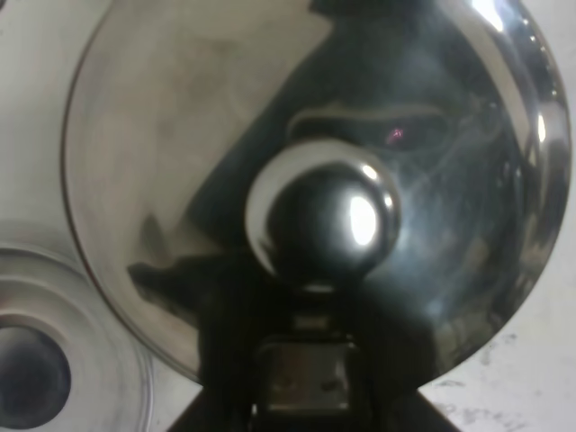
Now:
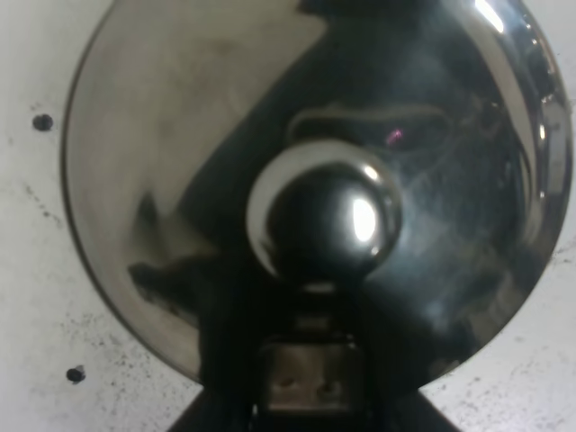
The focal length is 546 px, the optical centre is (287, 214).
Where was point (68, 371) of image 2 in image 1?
out of view
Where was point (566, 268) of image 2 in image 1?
out of view
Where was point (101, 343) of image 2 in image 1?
out of view
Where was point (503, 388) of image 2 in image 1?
out of view
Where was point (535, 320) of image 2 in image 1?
out of view
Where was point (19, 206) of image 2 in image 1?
out of view
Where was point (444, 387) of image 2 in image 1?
out of view
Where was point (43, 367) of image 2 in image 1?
out of view
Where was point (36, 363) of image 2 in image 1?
out of view
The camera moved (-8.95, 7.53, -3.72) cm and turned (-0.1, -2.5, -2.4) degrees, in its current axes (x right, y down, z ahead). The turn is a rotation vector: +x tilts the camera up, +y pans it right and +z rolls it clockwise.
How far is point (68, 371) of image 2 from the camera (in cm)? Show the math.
In image 1: out of view, so can't triangulate
Depth ≈ 23.7 cm
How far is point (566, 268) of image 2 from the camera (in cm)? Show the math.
In image 1: out of view, so can't triangulate
Depth ≈ 21.8 cm
